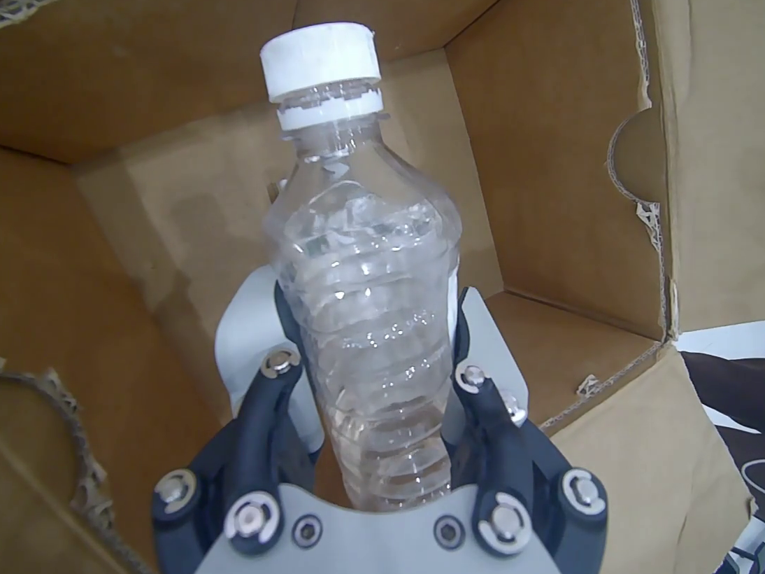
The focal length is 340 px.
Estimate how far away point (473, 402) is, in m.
0.084
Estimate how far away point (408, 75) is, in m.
0.265
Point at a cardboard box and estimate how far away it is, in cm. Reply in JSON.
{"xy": [609, 191], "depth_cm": 21.0}
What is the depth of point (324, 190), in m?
0.091
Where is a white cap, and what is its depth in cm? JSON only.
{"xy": [298, 60], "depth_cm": 8.0}
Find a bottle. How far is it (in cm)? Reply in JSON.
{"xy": [361, 234], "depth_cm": 8.8}
